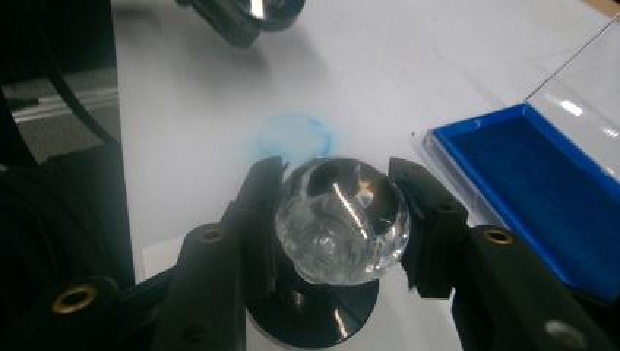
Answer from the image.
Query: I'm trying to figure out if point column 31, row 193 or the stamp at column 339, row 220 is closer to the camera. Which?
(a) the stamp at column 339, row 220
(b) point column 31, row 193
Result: a
